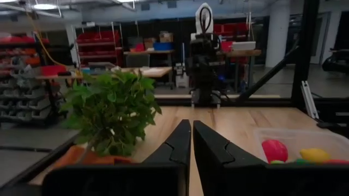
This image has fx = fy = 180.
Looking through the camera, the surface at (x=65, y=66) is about 2457 mm away.
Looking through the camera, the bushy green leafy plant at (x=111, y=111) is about 375 mm away.
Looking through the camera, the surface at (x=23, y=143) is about 2151 mm away.
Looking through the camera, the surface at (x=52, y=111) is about 2664 mm away.
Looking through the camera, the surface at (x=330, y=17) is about 4236 mm away.
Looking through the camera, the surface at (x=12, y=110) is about 2502 mm away.
